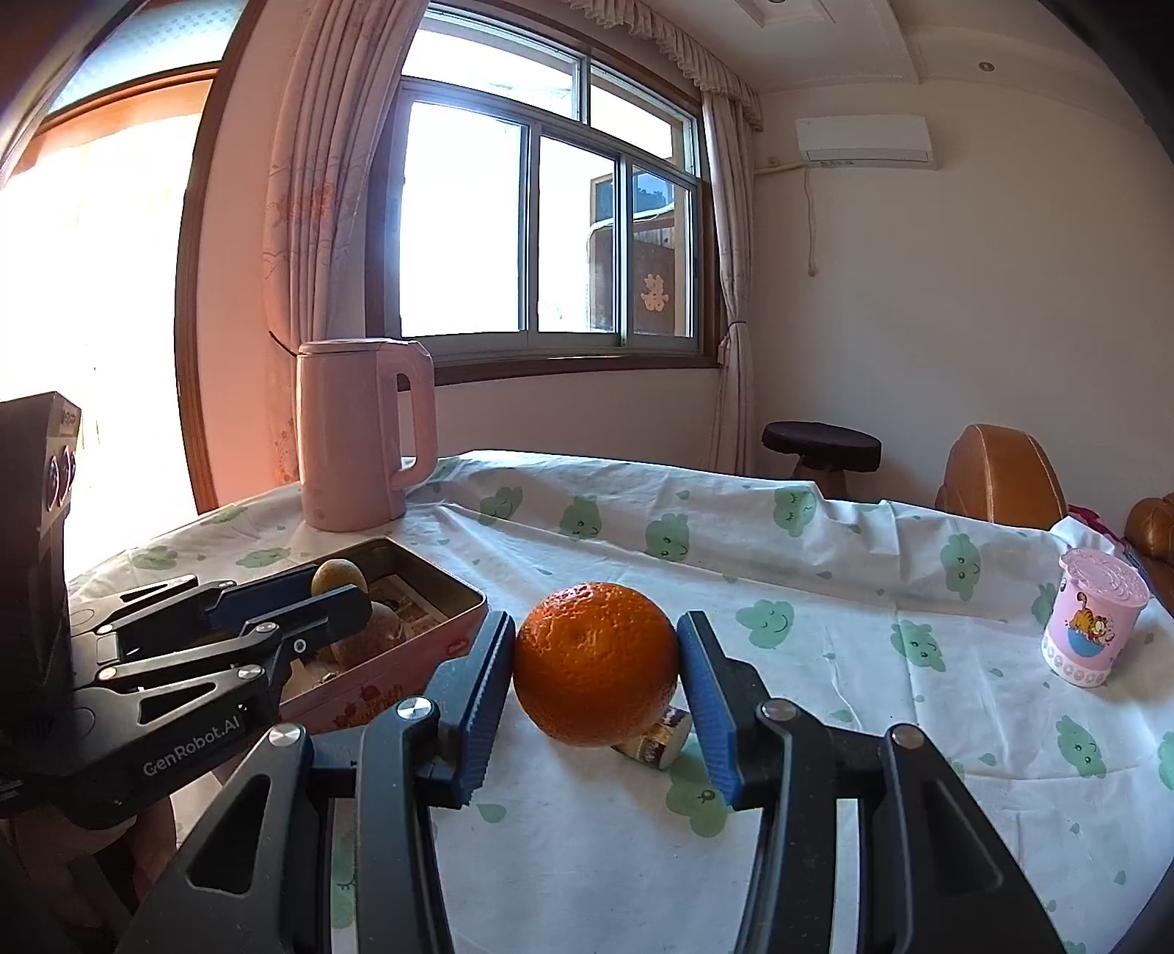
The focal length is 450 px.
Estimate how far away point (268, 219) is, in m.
0.693
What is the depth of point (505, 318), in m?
1.474
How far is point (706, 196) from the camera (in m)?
1.945
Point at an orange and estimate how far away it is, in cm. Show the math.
Location: (596, 647)
Edges: (514, 664), (678, 664)
Size in pixels = 678 - 514 = 164 px
Actual size ≈ 4.2 cm
Depth = focal length * actual size / size in pixels = 450 * 4.2 / 164 = 11.5 cm
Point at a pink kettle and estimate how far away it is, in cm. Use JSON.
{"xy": [356, 481], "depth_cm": 45.9}
